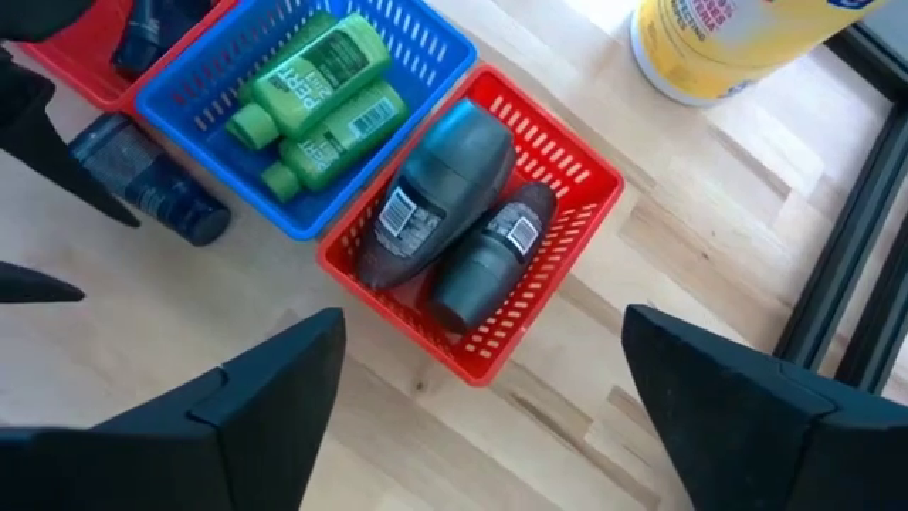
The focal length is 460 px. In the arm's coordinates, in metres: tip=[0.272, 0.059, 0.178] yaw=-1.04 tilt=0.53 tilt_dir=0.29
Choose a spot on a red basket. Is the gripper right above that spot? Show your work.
Red basket: pixel (559, 162)
Going straight down, the gripper lands at: (427, 329)
Offset right in the image ~ 0.080 m
Offset up in the image ~ 0.105 m
Image right, in the arm's axes = (cos(yaw), sin(yaw)) = (cos(-1.04), sin(-1.04)) = (0.506, -0.862)
Image up, in the arm's axes = (-sin(yaw), cos(yaw)) = (0.862, 0.506)
Move = offset right * image right + offset up * image up = 0.080 * (0.506, -0.862) + 0.105 * (0.862, 0.506) = (0.131, -0.016) m
Target = tip + move = (0.272, 0.059) + (0.131, -0.016) = (0.403, 0.043) m
Length of the move = sqrt(0.131**2 + (-0.016)**2) = 0.132 m
Lined up (within 0.02 m)? 0.132 >= 0.02, so no
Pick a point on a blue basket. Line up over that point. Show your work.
Blue basket: pixel (187, 101)
Going straight down, the gripper lands at: (427, 329)
Offset right in the image ~ -0.139 m
Offset up in the image ~ 0.125 m
Image right, in the arm's axes = (cos(yaw), sin(yaw)) = (cos(-1.04), sin(-1.04)) = (0.506, -0.862)
Image up, in the arm's axes = (-sin(yaw), cos(yaw)) = (0.862, 0.506)
Move = offset right * image right + offset up * image up = -0.139 * (0.506, -0.862) + 0.125 * (0.862, 0.506) = (0.037, 0.183) m
Target = tip + move = (0.272, 0.059) + (0.037, 0.183) = (0.309, 0.242) m
Length of the move = sqrt(0.037**2 + 0.183**2) = 0.187 m
Lined up before the move (within 0.02 m)? 0.187 >= 0.02, so no
